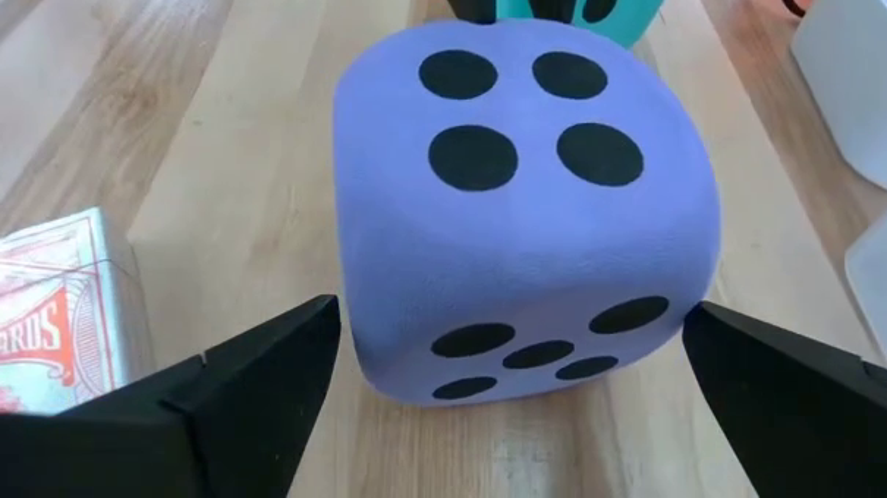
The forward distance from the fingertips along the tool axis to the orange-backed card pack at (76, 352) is 0.009 m.
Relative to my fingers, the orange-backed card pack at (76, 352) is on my left.
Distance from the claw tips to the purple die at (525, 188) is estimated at 0.036 m.
